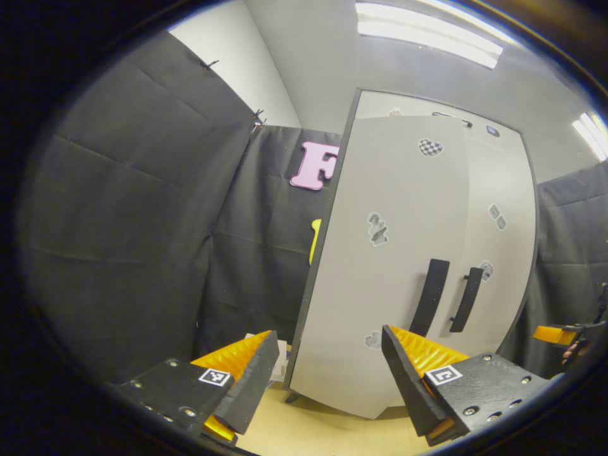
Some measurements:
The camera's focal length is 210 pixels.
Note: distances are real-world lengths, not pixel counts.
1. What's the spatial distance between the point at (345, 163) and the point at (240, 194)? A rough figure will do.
About 83 cm.
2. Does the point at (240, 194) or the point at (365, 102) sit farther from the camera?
The point at (240, 194).
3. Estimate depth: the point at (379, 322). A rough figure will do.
About 33 cm.
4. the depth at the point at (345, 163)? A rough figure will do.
About 43 cm.
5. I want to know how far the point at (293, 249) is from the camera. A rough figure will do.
About 103 cm.
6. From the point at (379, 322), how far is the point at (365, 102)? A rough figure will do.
About 64 cm.
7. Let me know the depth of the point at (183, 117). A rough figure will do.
About 69 cm.
